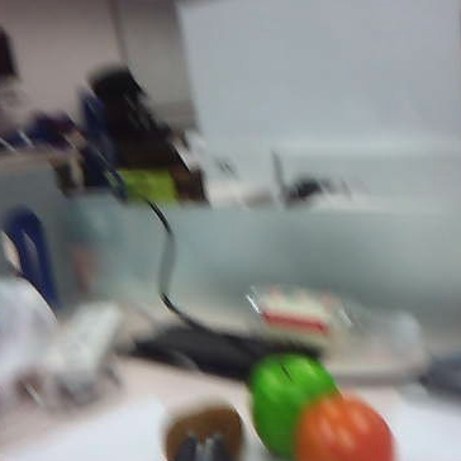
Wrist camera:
Q1. Give the along-axis distance from the fingertip plane to the apple at [288, 383]. (Unit: inches) Digits only.
A1. 11.4

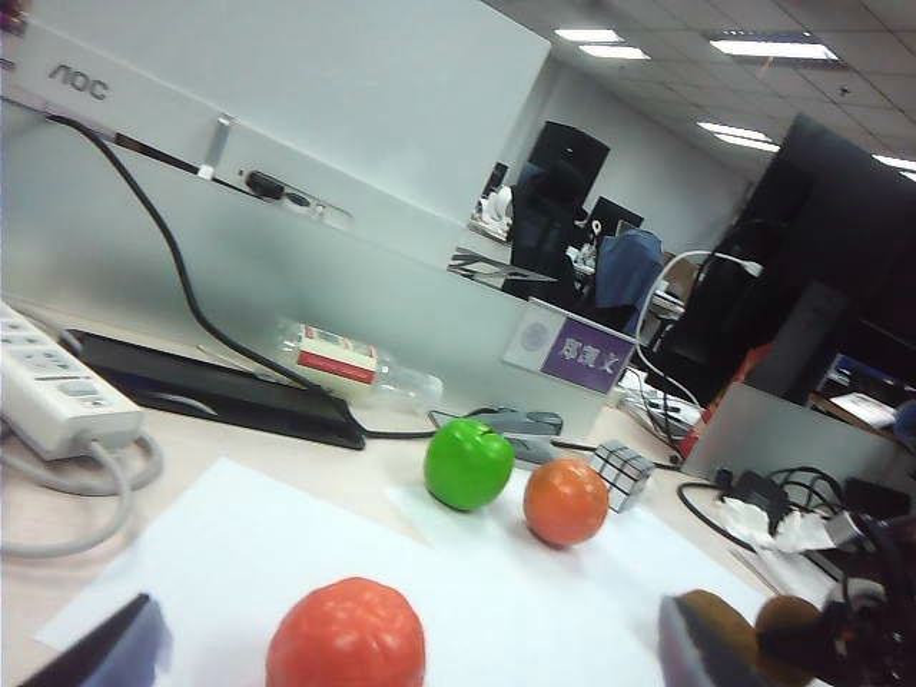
Q2. Give the along-axis distance from the fingertip plane to the power strip at [62, 407]. (Unit: inches) Digits only.
A2. 10.4

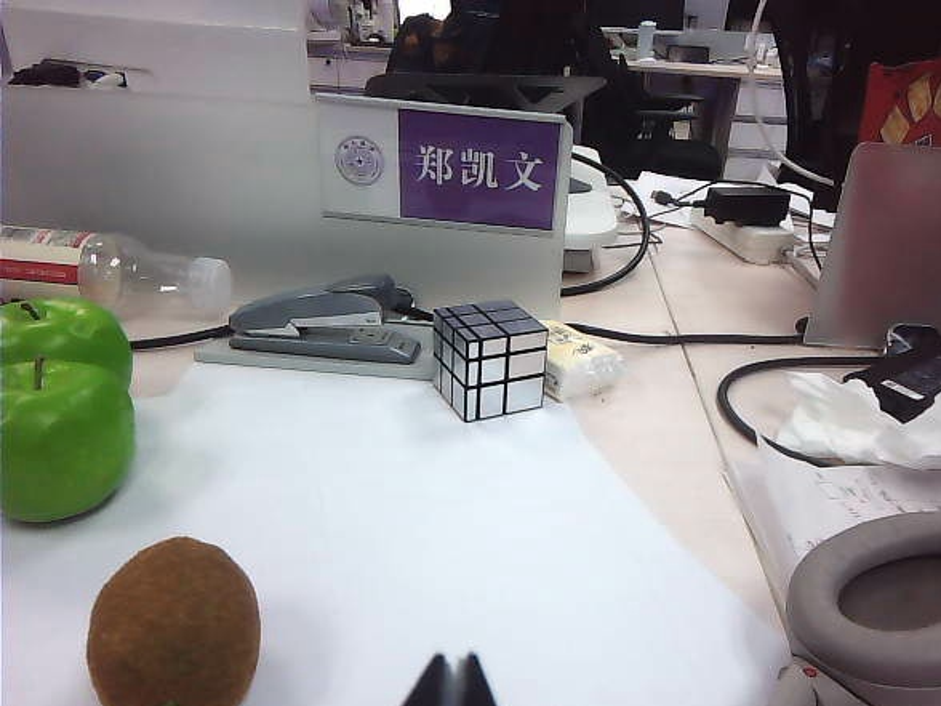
Q3. Give the along-axis distance from the fingertip plane to the apple at [66, 409]. (Unit: inches) Digits only.
A3. 8.4

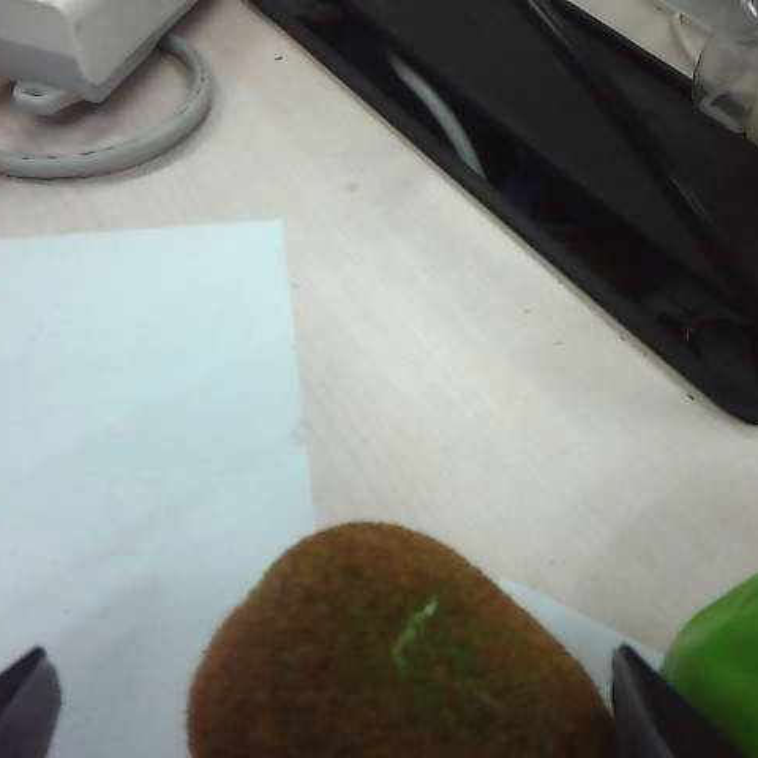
Q4. Give the along-axis distance from the fingertip plane to the white power strip at [78, 48]. (Unit: inches) Digits only.
A4. 6.6

